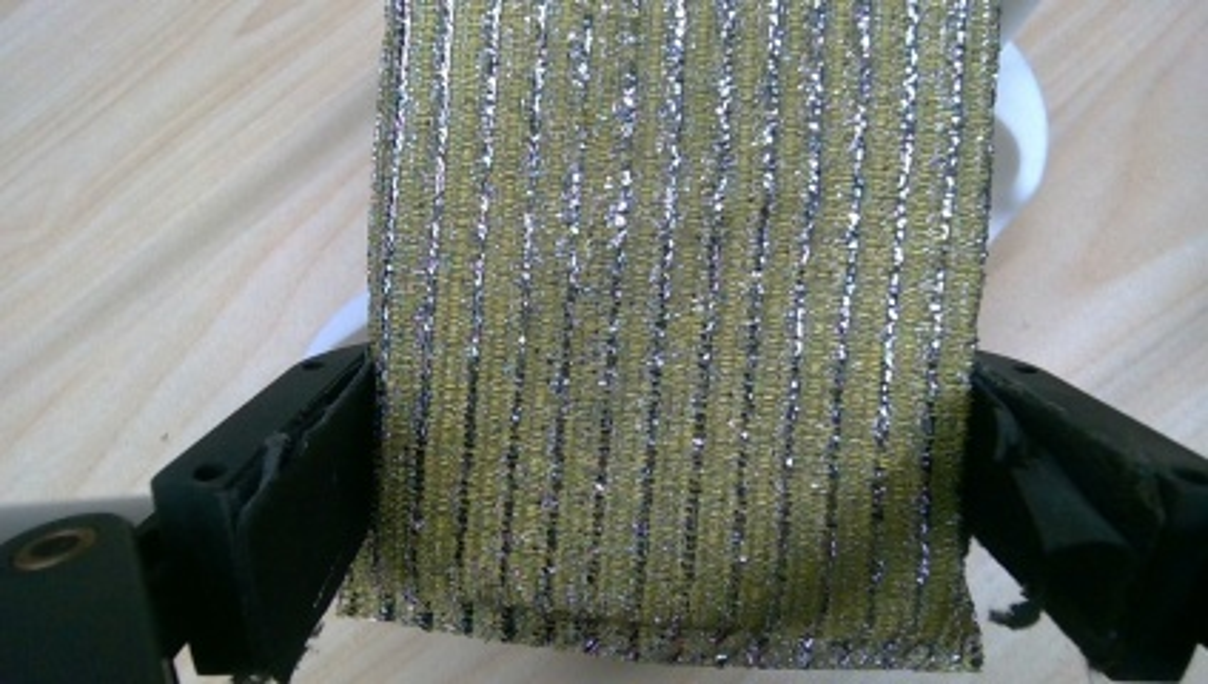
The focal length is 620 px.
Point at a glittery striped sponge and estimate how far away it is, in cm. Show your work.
Location: (676, 243)
Endpoints: (371, 318), (972, 336)
Size in the image = √((972 - 371)² + (336 - 318)²) = 601 px
Actual size ≈ 7.7 cm
Depth = focal length × actual size / size in the image = 620 × 7.7 / 601 = 7.9 cm
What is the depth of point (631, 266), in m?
0.08
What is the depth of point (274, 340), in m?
0.15
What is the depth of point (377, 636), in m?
0.14
